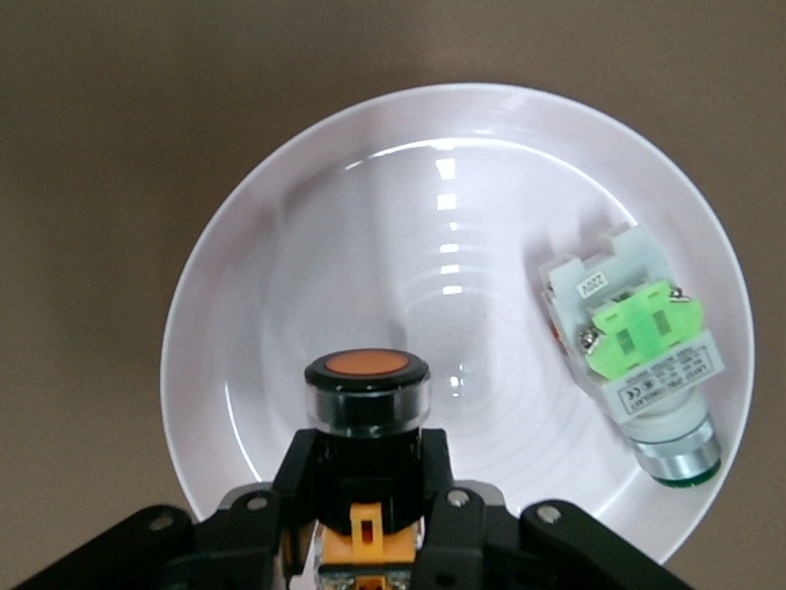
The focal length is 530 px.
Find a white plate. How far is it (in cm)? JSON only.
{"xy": [399, 227], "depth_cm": 16.7}
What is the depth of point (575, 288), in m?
0.16
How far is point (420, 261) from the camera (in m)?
0.17
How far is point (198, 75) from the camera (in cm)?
15.7
